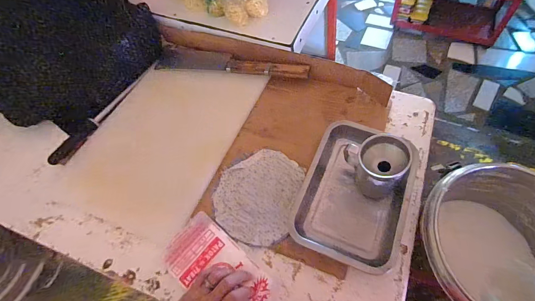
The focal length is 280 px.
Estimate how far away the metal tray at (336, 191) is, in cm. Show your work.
Edges: (378, 131), (336, 261)
Physical span ≈ 25.6 cm
Apparent span = √((378 - 336)² + (261 - 131)²) = 137 px
Distance from the camera = focal length × physical span / apparent span = 280 × 25.6 / 137 = 52.3 cm
